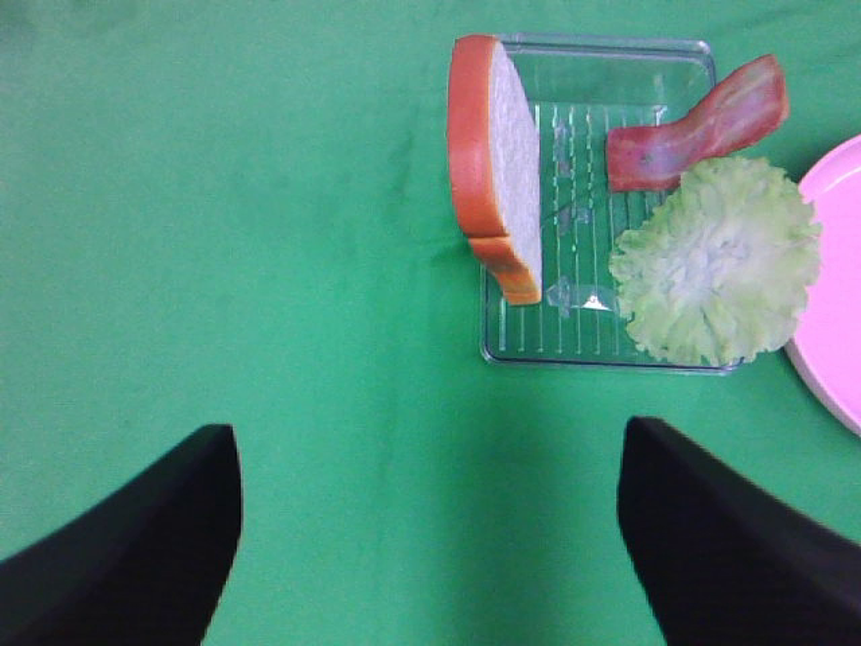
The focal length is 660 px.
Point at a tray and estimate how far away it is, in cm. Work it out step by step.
Pixel: (587, 84)
Edges: (601, 365), (614, 38)
Span in the image = √((614 − 601)² + (365 − 38)²) = 327 px
True span ≈ 19.1 cm
Distance = focal length × true span ÷ span in the image = 660 × 19.1 ÷ 327 = 38.6 cm
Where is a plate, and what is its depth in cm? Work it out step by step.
Pixel: (824, 350)
Edges: (823, 156), (823, 403)
Span in the image = 403 − 156 = 247 px
True span ≈ 14.3 cm
Distance = focal length × true span ÷ span in the image = 660 × 14.3 ÷ 247 = 38.2 cm
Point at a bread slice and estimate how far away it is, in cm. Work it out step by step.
Pixel: (491, 127)
Edges: (490, 36), (495, 277)
Span in the image = √((495 − 490)² + (277 − 36)²) = 241 px
True span ≈ 11.4 cm
Distance = focal length × true span ÷ span in the image = 660 × 11.4 ÷ 241 = 31.2 cm
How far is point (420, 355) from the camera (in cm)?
38.5
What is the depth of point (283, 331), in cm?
38.6
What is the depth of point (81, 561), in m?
0.07
